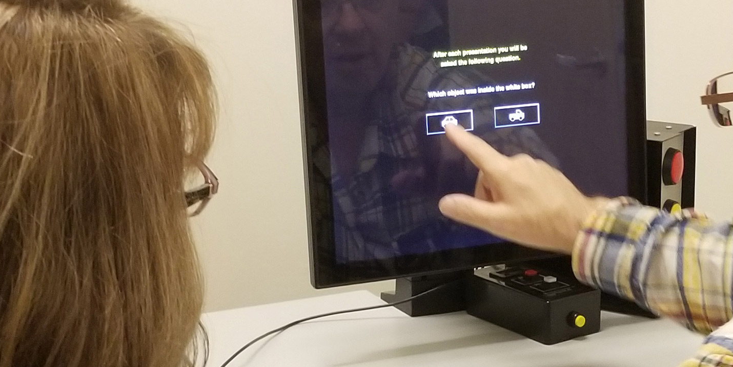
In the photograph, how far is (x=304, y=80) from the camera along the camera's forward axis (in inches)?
61.9

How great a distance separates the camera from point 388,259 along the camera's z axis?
1.68 metres

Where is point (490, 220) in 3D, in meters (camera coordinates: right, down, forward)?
(0.17, 0.05, 1.64)

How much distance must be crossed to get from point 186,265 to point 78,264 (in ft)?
0.35

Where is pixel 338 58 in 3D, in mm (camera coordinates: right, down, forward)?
(-36, -165, 1592)

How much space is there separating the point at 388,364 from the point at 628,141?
1.58 feet

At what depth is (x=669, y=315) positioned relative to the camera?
164cm

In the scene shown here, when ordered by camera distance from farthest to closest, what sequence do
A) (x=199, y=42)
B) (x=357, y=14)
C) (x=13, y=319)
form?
(x=199, y=42)
(x=357, y=14)
(x=13, y=319)

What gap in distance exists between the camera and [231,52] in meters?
2.58

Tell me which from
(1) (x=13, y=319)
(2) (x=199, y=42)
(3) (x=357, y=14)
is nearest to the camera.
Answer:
(1) (x=13, y=319)

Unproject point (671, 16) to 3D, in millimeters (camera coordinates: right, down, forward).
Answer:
(709, -387, 2772)

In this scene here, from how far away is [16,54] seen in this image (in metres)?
0.80

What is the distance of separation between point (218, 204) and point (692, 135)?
114 centimetres

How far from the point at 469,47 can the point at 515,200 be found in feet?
0.72

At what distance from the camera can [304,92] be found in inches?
62.2

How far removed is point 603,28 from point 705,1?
1040 millimetres

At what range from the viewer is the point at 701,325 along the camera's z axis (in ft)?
5.28

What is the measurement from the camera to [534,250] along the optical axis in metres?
1.77

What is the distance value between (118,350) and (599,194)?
1075 mm

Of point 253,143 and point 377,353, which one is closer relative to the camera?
point 377,353

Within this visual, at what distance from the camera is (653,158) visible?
185 cm

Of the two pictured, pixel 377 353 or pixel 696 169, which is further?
pixel 696 169
